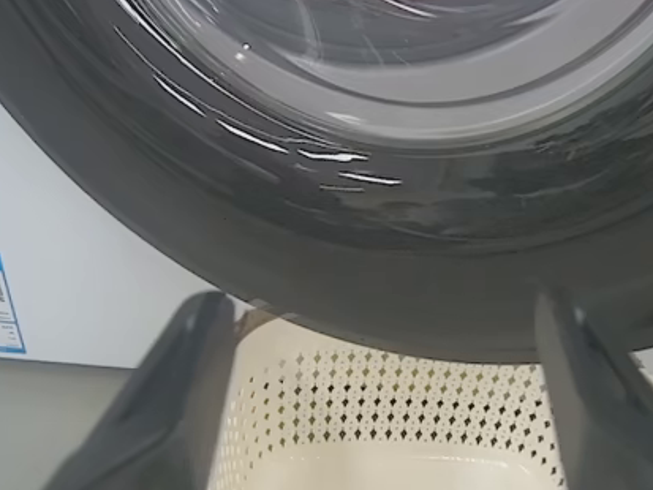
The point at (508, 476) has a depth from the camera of 60.6 cm.
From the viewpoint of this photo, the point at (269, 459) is 59.2 cm away.
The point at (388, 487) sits 59.6 cm from the camera.
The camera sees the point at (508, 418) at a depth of 59.9 cm.
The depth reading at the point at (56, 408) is 62.0 cm.
